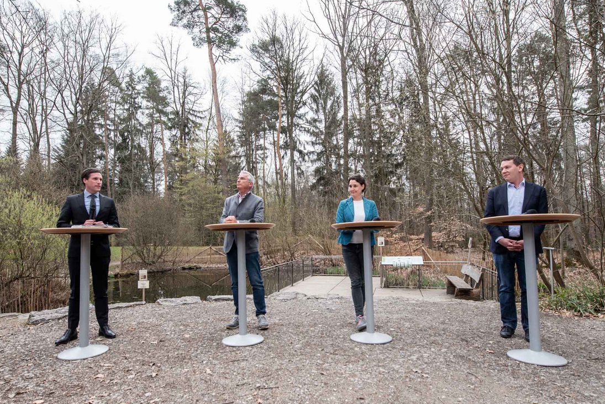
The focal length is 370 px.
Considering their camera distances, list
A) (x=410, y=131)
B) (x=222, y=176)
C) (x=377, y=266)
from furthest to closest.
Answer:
1. (x=222, y=176)
2. (x=377, y=266)
3. (x=410, y=131)

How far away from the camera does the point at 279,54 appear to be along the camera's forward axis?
18345 mm

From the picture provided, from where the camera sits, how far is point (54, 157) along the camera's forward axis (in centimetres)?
1536

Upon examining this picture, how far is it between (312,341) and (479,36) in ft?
15.8

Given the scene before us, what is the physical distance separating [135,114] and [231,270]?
2270 centimetres

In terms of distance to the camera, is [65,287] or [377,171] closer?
[65,287]

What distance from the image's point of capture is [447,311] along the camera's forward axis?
15.6ft

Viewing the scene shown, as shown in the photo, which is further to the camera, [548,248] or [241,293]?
[548,248]

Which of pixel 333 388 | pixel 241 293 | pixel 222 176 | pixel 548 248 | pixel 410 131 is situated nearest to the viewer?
pixel 333 388

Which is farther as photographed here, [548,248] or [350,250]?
[548,248]

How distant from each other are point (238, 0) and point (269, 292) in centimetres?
1369

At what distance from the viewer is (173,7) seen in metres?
15.5

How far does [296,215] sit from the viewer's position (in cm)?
1519

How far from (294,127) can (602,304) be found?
17.1 meters

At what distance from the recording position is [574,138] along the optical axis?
623 centimetres

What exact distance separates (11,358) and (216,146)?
17.5 meters

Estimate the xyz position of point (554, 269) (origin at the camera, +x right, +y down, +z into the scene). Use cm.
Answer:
(387, 104, 574)

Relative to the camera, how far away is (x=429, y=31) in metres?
5.77

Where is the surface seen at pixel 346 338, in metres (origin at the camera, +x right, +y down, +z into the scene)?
(0.40, 1.25, 3.39)

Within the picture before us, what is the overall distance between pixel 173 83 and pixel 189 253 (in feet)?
35.7

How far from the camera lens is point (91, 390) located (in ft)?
7.60

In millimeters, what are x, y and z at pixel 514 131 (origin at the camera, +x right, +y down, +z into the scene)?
(2800, -936, 4949)

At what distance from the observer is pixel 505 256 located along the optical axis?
337 centimetres
